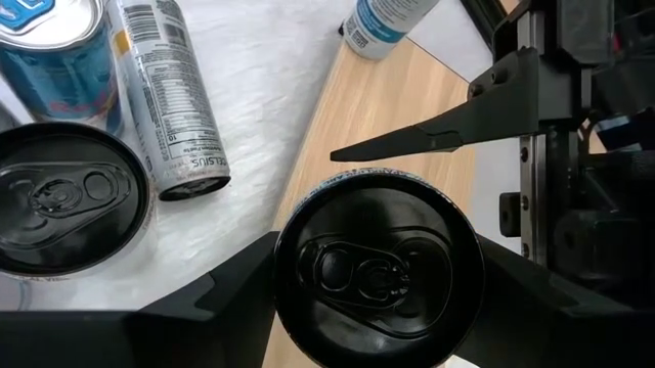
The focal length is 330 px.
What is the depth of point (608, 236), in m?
0.108
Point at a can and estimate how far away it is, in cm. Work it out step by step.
Position in the image: (150, 42)
Opposite edges: (130, 105), (202, 83)
Size in pixels = √((202 − 130)² + (105 − 83)²) = 75 px
Physical size ≈ 5.2 cm
Depth = focal length × physical size / size in pixels = 330 × 5.2 / 75 = 22.9 cm
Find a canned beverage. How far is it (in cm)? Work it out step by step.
Position in the image: (76, 199)
Opposite edges: (76, 124), (76, 276)
Size in pixels = 276 − 124 = 152 px
Physical size ≈ 5.4 cm
Depth = focal length × physical size / size in pixels = 330 × 5.4 / 152 = 11.7 cm
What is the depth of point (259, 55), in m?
0.341
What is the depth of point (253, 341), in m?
0.080
